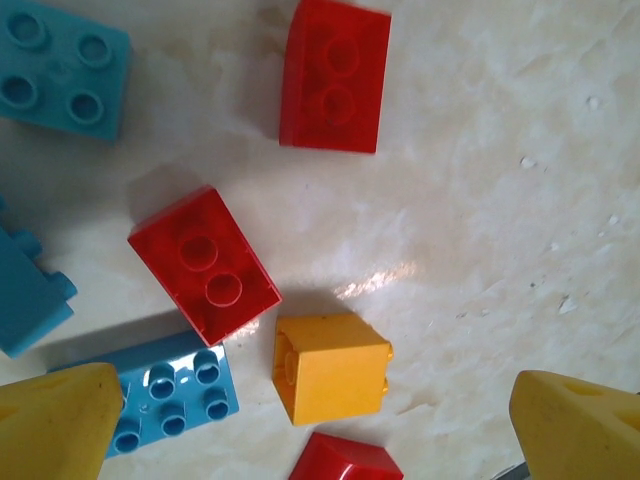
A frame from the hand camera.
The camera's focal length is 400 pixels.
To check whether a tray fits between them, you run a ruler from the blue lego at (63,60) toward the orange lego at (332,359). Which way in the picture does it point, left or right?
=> right
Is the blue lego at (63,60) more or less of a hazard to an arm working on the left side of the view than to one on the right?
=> more
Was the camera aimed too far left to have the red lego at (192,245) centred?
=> no
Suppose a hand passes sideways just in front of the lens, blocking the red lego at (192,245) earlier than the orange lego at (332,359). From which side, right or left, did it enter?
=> left
